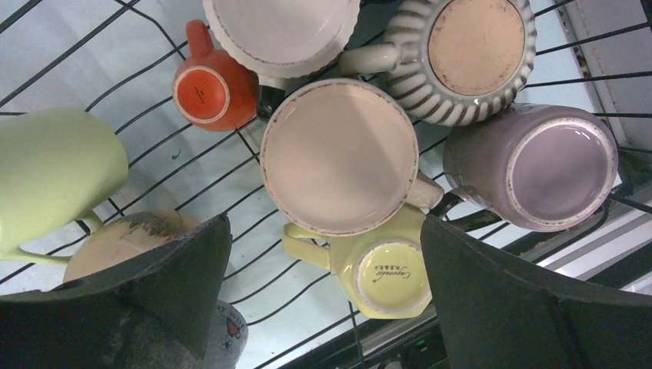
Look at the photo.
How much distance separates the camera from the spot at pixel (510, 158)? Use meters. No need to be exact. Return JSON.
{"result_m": 0.20}
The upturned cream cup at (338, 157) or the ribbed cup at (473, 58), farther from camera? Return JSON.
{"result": "ribbed cup"}
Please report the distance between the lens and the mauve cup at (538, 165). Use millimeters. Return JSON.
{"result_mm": 208}
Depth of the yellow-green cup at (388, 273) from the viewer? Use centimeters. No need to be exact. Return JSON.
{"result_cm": 20}
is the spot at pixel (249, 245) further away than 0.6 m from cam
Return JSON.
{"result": false}
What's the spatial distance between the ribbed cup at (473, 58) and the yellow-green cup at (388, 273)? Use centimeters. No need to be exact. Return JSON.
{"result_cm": 14}
